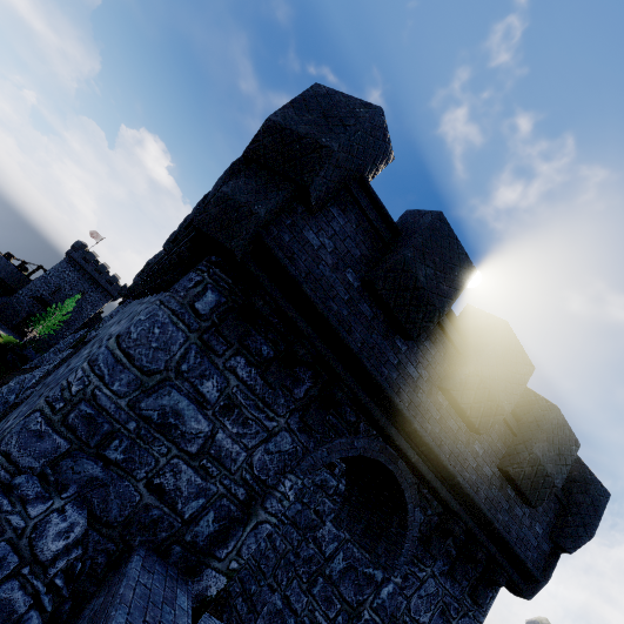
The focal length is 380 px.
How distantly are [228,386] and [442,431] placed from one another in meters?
4.10

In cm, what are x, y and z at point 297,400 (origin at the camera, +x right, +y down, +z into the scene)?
(-23, 143, 613)

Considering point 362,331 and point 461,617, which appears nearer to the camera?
point 362,331

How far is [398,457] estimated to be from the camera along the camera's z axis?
7055 mm

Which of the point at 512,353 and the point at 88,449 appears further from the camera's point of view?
the point at 512,353

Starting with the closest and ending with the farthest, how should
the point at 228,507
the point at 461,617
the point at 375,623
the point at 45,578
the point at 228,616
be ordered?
the point at 45,578, the point at 228,507, the point at 375,623, the point at 461,617, the point at 228,616

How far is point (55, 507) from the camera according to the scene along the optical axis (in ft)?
14.6

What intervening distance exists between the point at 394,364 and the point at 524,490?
14.0ft

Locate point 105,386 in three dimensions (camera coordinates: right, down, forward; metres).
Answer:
(-2.65, 0.94, 4.85)

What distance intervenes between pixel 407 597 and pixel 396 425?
11.7 feet

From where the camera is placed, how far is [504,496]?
7.90m

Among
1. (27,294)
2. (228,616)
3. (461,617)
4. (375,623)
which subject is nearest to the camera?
(375,623)

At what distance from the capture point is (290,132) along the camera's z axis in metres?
5.50

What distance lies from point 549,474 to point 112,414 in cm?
829

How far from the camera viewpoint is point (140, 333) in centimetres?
511

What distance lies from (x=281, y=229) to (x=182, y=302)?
1749 mm

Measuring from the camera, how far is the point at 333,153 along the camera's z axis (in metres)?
5.21

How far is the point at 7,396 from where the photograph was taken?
10.9 m

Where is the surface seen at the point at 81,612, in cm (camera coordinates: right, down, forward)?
(-268, 350, 444)

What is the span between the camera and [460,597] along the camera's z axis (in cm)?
799

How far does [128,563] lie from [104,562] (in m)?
0.60

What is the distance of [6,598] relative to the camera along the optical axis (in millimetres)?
4039

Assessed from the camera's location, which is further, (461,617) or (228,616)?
(228,616)
